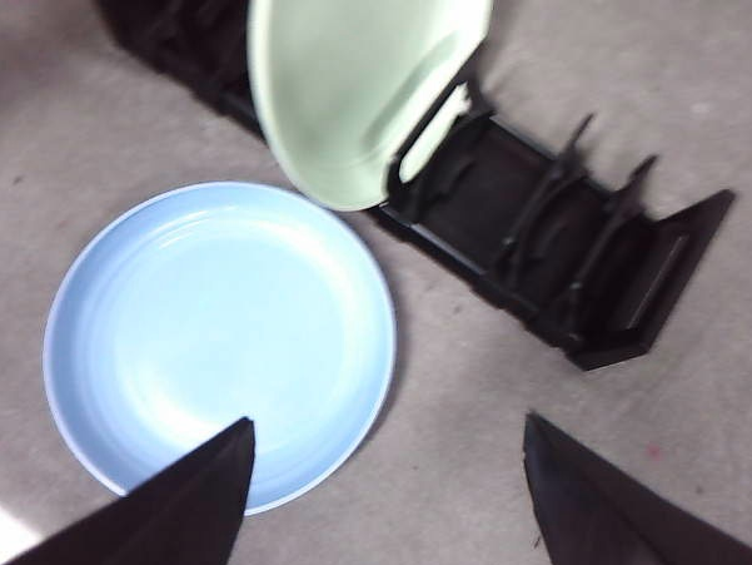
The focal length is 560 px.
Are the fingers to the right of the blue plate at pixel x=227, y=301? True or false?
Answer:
true
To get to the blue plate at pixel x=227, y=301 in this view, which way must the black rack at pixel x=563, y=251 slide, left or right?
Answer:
left
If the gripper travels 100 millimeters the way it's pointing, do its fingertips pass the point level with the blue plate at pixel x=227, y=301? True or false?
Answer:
false
